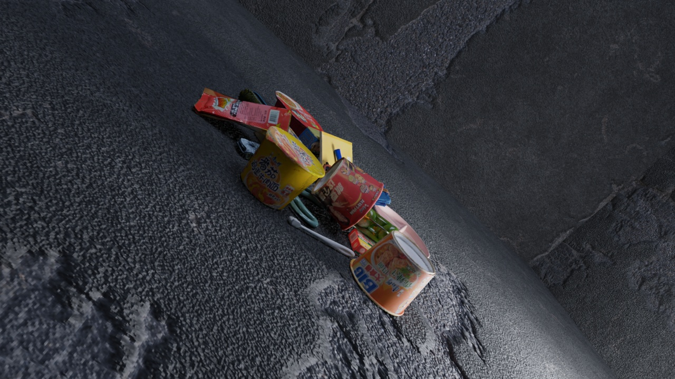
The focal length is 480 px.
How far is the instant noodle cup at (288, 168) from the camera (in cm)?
92.8
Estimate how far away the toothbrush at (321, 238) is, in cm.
96.4
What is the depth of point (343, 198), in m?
1.006
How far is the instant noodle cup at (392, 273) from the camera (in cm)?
97.6
